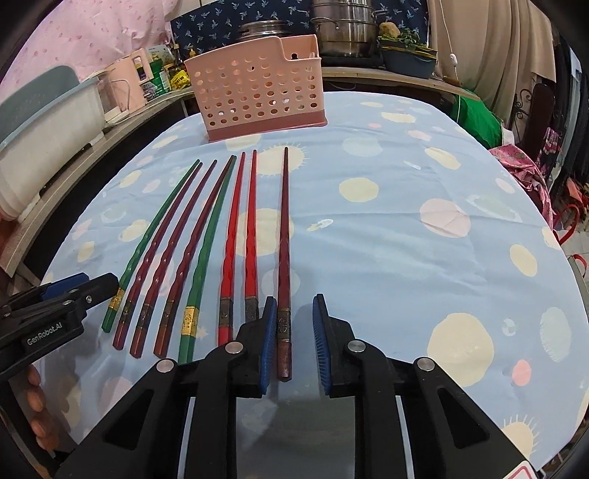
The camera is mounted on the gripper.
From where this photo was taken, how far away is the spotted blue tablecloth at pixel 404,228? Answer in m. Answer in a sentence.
From the viewpoint of this photo, the spotted blue tablecloth at pixel 404,228 is 0.156 metres away.
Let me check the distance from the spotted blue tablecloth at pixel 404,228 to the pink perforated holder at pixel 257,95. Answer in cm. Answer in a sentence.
The direct distance between the spotted blue tablecloth at pixel 404,228 and the pink perforated holder at pixel 257,95 works out to 25.7 centimetres.
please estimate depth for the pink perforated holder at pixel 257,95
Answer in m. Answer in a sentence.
The pink perforated holder at pixel 257,95 sits 0.259 metres from the camera.
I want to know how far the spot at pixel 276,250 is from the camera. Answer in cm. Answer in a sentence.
The spot at pixel 276,250 has a depth from the camera of 15.9 centimetres.
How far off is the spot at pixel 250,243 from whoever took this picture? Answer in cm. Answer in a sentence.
The spot at pixel 250,243 appears at a camera distance of 16.5 centimetres.
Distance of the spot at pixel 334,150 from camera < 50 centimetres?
yes
